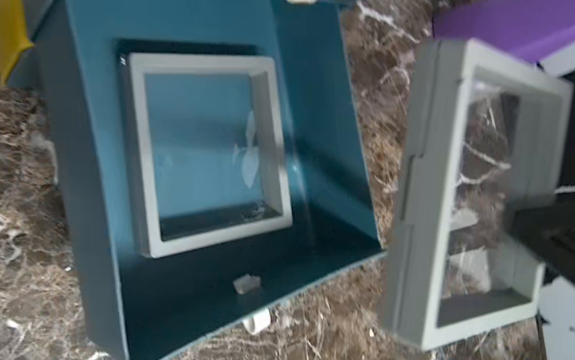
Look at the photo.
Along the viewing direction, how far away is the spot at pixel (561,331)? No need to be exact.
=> 30 inches
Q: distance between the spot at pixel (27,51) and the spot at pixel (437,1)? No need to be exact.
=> 23 inches
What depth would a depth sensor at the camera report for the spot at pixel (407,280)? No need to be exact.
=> 8 inches
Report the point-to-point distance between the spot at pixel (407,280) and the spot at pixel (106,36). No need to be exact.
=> 8 inches
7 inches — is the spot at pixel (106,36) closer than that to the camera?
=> no
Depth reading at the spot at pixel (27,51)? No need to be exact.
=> 10 inches
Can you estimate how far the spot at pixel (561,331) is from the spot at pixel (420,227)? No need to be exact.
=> 27 inches
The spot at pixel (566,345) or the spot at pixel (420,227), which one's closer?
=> the spot at pixel (420,227)
